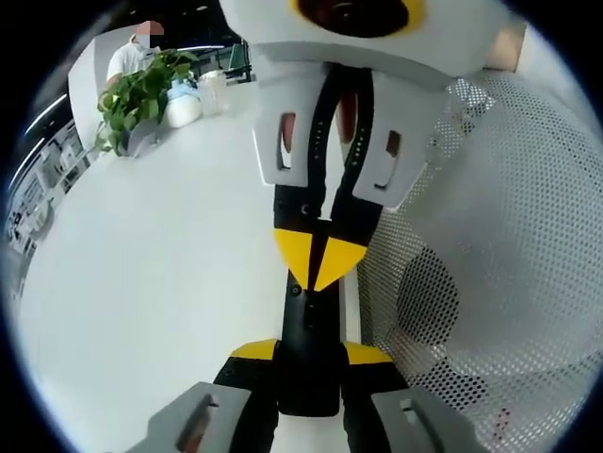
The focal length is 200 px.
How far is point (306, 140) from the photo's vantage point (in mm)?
73

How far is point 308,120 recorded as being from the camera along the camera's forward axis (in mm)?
68

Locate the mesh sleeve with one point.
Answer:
[509, 237]

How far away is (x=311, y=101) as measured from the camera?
2.48 inches

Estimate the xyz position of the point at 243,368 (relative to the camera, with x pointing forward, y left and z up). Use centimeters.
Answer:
(7.1, 3.0, -5.5)

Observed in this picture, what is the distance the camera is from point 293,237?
9.8 centimetres

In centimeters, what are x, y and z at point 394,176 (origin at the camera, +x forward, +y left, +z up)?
(7.5, -3.4, 2.8)

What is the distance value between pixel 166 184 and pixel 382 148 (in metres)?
0.308

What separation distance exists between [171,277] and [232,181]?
0.462 feet

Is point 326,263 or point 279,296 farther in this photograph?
point 279,296

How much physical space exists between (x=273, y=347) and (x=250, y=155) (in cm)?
27.3

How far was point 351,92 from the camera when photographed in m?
0.066

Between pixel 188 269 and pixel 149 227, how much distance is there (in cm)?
10.2

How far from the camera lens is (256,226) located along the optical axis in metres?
0.186

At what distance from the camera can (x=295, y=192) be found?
86 mm

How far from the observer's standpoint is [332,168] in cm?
25.0

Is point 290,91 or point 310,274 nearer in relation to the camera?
point 290,91

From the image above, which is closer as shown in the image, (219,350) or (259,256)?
(219,350)

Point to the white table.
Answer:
(141, 283)
